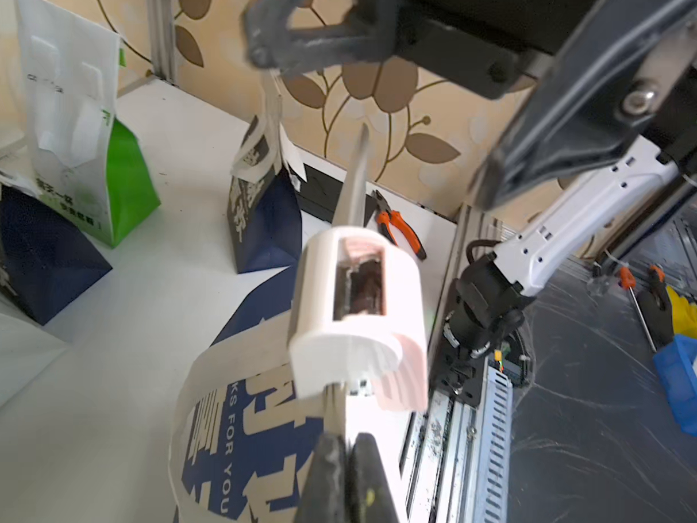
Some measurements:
How far away from the viewer does pixel x=137, y=498 sit? Report lengths in metres. Tell me briefly. Roughly 0.378m from the viewpoint.
how far behind pixel x=528, y=117, depth-wise, is pixel x=241, y=212? Report lengths in metres. Tell me briefly. 0.433m behind.
From the camera, how far is pixel x=42, y=460? Report lengths in metres. Tell me briefly. Its depth is about 0.376m.
